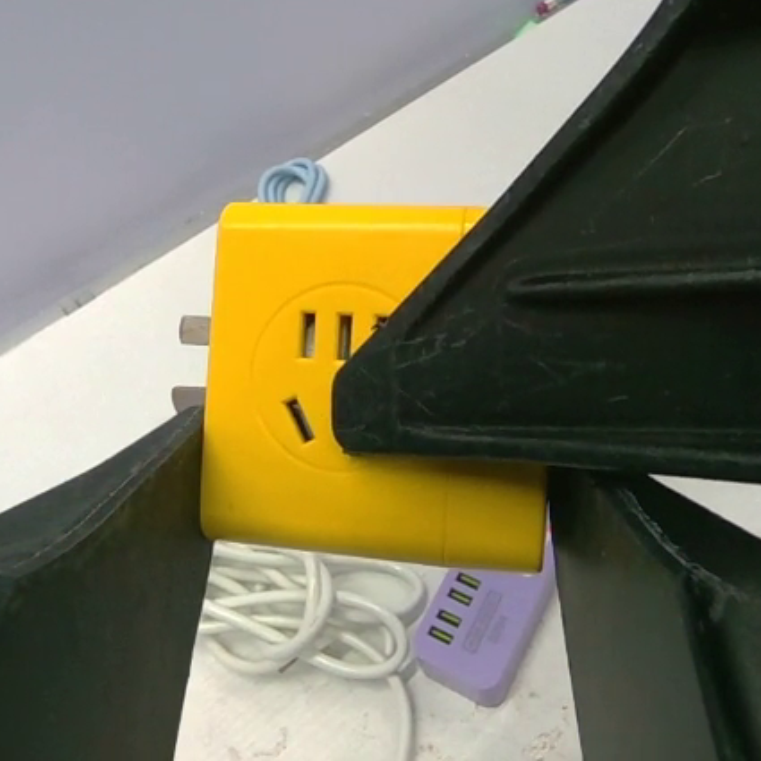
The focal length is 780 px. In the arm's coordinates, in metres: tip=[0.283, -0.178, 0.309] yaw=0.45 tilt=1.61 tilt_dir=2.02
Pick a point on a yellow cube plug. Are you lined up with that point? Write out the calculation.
Yellow cube plug: pixel (317, 264)
Going straight down, the gripper lands at: (384, 428)
Error right in the picture: about -0.006 m
Error up in the picture: about 0.008 m
Picture right, in the arm's axes = (cos(yaw), sin(yaw)) = (cos(0.45), sin(0.45)) = (0.900, 0.435)
Picture up, in the arm's axes = (-sin(yaw), cos(yaw)) = (-0.435, 0.900)
Move = error right * picture right + error up * picture up = -0.006 * (0.900, 0.435) + 0.008 * (-0.435, 0.900) = (-0.009, 0.005) m
Goal = tip + move = (0.283, -0.178) + (-0.009, 0.005) = (0.274, -0.173) m
Distance to move = sqrt((-0.009)^2 + 0.005^2) = 0.010 m
Lined up (within 0.02 m)? 0.010 < 0.02, so yes
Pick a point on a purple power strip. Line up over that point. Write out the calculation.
Purple power strip: pixel (475, 631)
Going straight down, the gripper lands at: (384, 428)
Error right in the picture: about -0.002 m
Error up in the picture: about 0.062 m, after correcting for the viewing angle (in raw pixels, the point is below the landing spot)
Picture right, in the arm's axes = (cos(yaw), sin(yaw)) = (cos(0.45), sin(0.45)) = (0.900, 0.435)
Picture up, in the arm's axes = (-sin(yaw), cos(yaw)) = (-0.435, 0.900)
Move = error right * picture right + error up * picture up = -0.002 * (0.900, 0.435) + 0.062 * (-0.435, 0.900) = (-0.029, 0.055) m
Goal = tip + move = (0.283, -0.178) + (-0.029, 0.055) = (0.254, -0.123) m
Distance to move = sqrt((-0.029)^2 + 0.055^2) = 0.062 m
Already lined up (within 0.02 m)? 0.062 >= 0.02, so no
